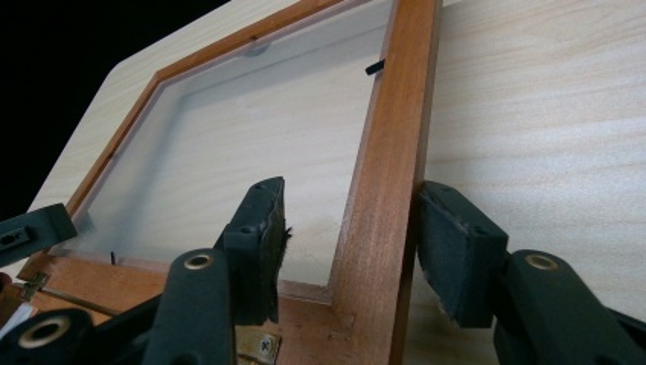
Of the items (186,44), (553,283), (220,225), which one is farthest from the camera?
(186,44)

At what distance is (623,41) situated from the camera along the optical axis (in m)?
0.121

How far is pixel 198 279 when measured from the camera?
0.203 feet

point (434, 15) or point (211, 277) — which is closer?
point (211, 277)

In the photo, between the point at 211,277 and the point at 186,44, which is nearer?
the point at 211,277

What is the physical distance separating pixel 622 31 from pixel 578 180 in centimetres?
6.3

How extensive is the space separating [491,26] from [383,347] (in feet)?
0.515

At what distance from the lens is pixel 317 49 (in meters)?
0.226

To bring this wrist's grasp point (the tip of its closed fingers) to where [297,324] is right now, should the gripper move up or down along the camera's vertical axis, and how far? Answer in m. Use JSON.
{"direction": "down", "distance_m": 0.027}

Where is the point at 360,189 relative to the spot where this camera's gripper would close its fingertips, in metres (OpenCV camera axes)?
(0.001, -0.005, -0.025)

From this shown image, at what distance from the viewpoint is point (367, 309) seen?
0.238 ft

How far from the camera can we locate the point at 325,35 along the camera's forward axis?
22.8cm

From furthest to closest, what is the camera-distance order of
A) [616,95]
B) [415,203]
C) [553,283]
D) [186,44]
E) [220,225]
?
[186,44] → [220,225] → [616,95] → [415,203] → [553,283]

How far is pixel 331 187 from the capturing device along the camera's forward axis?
0.544 feet

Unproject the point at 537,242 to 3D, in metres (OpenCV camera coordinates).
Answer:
(0.071, 0.020, 0.109)

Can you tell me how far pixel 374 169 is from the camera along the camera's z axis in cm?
9.0

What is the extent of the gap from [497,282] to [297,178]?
0.413 ft

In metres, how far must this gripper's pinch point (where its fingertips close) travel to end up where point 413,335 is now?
0.053

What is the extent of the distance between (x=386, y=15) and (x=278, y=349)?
0.629ft

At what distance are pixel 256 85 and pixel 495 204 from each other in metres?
0.189

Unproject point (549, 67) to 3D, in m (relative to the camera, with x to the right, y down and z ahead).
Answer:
(0.091, -0.046, 0.132)

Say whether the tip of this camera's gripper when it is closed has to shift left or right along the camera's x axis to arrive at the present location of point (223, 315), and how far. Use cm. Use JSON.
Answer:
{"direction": "left", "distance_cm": 2.5}

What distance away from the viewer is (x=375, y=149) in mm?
95

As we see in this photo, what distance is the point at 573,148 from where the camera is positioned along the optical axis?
0.377 ft

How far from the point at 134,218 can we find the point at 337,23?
21.2cm

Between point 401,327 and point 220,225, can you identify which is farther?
point 220,225

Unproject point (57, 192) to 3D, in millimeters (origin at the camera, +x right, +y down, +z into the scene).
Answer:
(-319, 12, 394)
